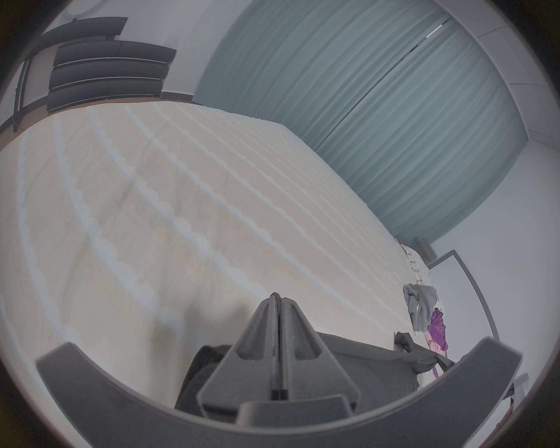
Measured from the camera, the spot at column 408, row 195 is 112.9 centimeters away.
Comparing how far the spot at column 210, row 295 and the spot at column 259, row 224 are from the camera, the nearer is the spot at column 210, row 295.
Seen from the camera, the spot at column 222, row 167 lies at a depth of 26.1 centimeters.
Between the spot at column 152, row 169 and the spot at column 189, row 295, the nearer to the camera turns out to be the spot at column 189, row 295.
